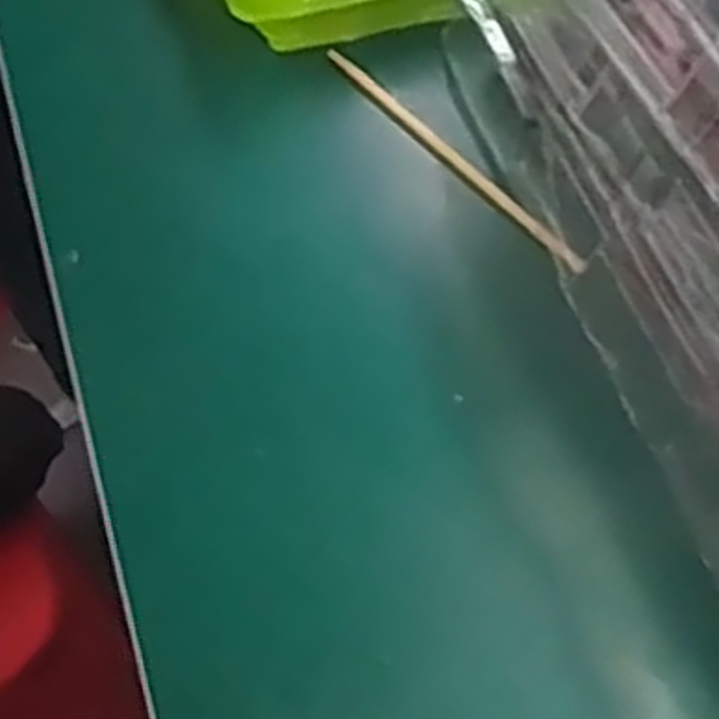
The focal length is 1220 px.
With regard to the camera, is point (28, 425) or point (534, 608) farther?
point (28, 425)

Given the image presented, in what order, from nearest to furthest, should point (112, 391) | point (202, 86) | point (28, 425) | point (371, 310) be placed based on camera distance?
point (112, 391), point (371, 310), point (202, 86), point (28, 425)

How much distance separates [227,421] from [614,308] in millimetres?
179

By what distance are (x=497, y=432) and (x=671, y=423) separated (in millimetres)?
78

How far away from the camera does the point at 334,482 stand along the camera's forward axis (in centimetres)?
53.5

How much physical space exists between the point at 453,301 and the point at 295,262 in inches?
3.22

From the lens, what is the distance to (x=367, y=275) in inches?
24.50

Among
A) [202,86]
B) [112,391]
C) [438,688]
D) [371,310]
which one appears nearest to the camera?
[438,688]

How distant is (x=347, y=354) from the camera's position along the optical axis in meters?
0.58

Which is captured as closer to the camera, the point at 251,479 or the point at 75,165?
the point at 251,479

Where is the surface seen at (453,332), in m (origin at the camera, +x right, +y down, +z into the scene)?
(0.045, -0.012, 0.611)

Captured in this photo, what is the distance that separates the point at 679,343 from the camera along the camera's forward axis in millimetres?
529

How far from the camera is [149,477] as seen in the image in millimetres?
521

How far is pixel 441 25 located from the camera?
0.67 metres

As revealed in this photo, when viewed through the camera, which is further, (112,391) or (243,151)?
(243,151)

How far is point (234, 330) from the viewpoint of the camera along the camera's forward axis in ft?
1.89

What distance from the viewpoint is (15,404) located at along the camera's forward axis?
804mm

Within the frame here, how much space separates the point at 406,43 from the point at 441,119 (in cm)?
4.9

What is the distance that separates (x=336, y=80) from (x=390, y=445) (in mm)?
229

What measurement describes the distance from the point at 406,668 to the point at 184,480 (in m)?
0.12

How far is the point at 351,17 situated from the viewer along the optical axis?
0.67 m

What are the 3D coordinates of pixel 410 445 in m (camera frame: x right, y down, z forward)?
(0.022, 0.039, 0.555)

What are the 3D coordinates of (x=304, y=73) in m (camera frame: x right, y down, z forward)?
(-0.031, -0.154, 0.677)
